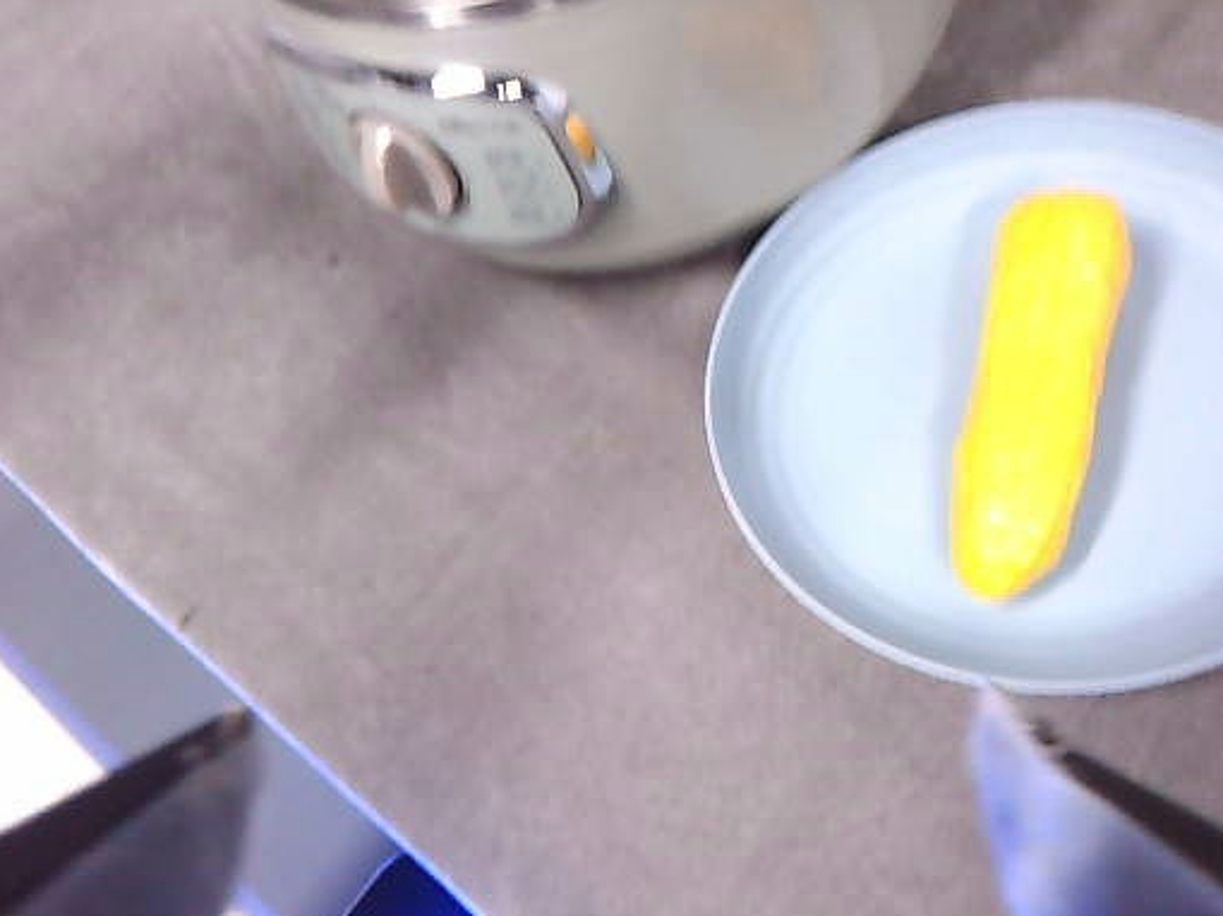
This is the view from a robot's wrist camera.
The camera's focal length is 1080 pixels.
real length of the yellow corn (metres)? No need to be exact. -> 0.13 m.
What distance separates the light-blue plate from the camera (metres)? No need to be exact. -> 0.36 m.
Find the distance between the sage-green steamer and the camera. Measure in metres. No need to be exact. -> 0.34 m.
